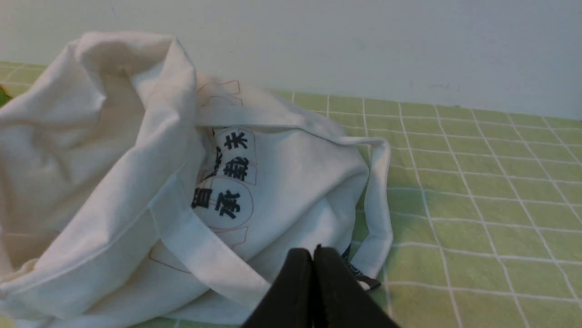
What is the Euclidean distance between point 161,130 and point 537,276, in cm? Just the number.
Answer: 33.4
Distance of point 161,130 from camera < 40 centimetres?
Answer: yes
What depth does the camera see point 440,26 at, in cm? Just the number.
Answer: 50.7
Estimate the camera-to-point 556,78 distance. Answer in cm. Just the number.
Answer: 53.6
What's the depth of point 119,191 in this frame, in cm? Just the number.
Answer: 20.9
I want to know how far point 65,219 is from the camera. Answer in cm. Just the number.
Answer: 33.6
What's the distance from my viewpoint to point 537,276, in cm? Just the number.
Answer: 35.9
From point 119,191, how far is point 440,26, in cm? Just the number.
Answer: 44.3
